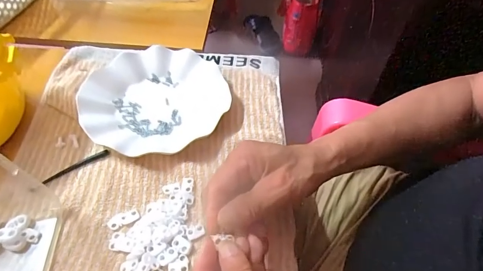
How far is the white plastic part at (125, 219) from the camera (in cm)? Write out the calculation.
Endpoints: (107, 226), (138, 212)
Physical size ≈ 3.5 cm
Size in the image = √((138 - 107)² + (226 - 212)²) = 34 px
Focal length ≈ 330 px
Distance = focal length × physical size / size in the image = 330 × 3.5 / 34 = 34.0 cm
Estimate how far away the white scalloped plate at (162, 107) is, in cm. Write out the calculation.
Endpoints: (75, 100), (231, 100)
Physical size ≈ 20.2 cm
Size in the image = 231 - 75 = 156 px
Distance = focal length × physical size / size in the image = 330 × 20.2 / 156 = 42.7 cm
